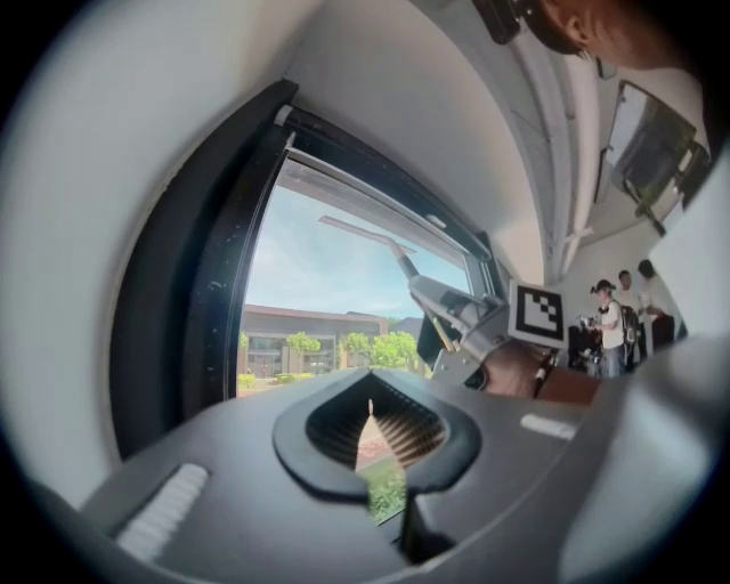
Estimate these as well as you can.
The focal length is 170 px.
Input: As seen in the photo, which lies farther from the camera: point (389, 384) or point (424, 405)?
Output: point (389, 384)
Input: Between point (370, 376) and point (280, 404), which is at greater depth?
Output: point (370, 376)
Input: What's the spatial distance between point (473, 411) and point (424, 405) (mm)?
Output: 21 millimetres
